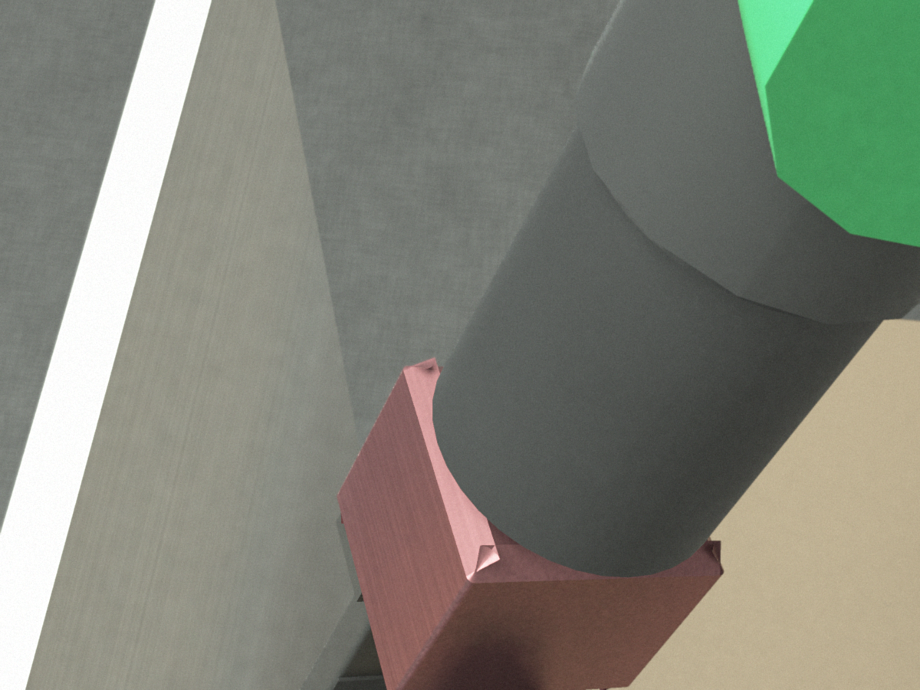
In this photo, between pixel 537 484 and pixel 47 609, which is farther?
pixel 47 609

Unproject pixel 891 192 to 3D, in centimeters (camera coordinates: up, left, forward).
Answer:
(1.9, -5.4, 21.1)

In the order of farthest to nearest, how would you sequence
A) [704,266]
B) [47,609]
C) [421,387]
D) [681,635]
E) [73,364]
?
[681,635], [73,364], [47,609], [421,387], [704,266]

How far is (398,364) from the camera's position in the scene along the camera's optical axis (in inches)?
67.57

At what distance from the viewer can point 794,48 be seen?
18.4 cm

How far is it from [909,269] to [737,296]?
0.080 ft

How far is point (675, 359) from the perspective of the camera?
253mm

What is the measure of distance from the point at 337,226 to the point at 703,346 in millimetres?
1566

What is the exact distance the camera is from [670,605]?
0.316m

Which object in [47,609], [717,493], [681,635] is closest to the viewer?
[717,493]

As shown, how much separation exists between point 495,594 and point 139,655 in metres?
0.342

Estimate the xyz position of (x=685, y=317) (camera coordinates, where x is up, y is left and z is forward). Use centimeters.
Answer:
(0.4, -3.3, 24.7)

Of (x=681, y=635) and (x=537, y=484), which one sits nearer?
(x=537, y=484)

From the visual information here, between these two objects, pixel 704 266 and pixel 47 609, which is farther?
pixel 47 609

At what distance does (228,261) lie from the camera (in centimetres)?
68.1

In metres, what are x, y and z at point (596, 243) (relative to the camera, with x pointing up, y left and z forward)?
(0.015, -0.021, 0.252)

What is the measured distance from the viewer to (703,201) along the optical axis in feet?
0.759

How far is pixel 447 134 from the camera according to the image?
6.091 feet

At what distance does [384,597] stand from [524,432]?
0.062m

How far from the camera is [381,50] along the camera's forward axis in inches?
75.50

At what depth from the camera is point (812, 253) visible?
0.231m

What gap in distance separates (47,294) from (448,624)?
5.044ft
